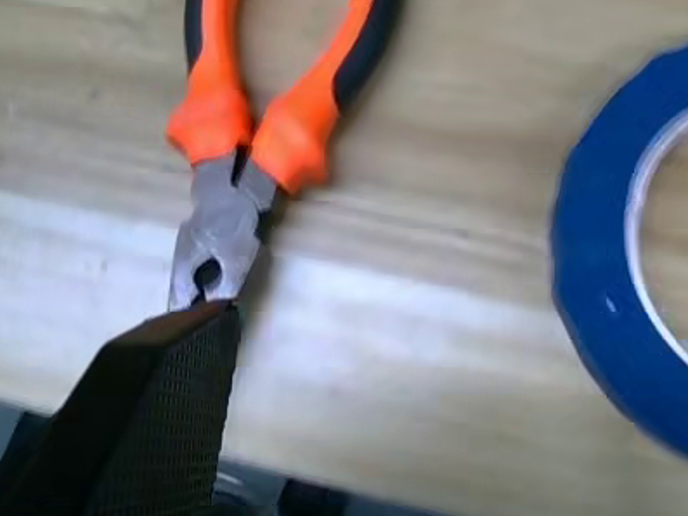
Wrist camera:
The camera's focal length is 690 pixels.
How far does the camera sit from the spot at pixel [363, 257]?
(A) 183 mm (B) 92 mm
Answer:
(A) 183 mm
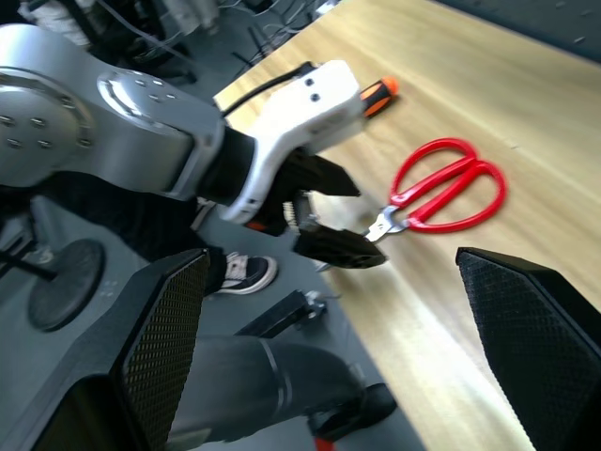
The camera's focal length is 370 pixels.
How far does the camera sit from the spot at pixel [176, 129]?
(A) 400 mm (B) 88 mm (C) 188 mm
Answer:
(C) 188 mm
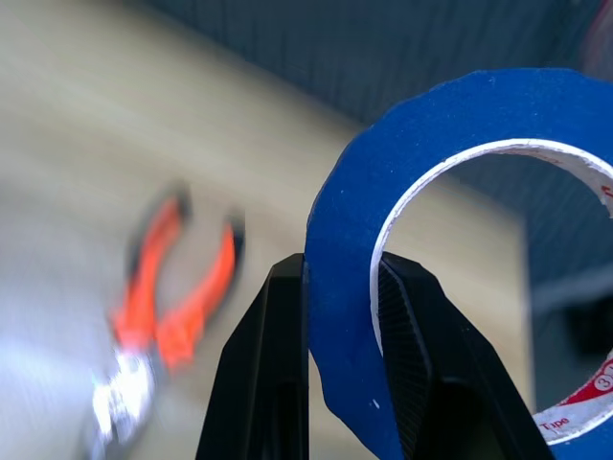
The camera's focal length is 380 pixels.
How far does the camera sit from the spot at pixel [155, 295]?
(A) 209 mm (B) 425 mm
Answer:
(A) 209 mm
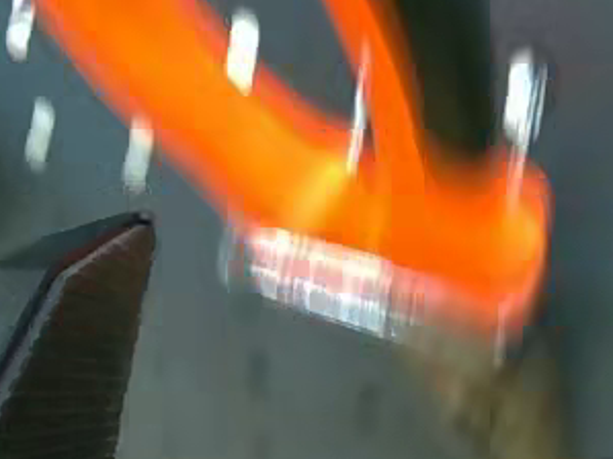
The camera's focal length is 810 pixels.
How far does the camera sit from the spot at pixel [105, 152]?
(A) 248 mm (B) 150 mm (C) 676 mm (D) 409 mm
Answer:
(B) 150 mm
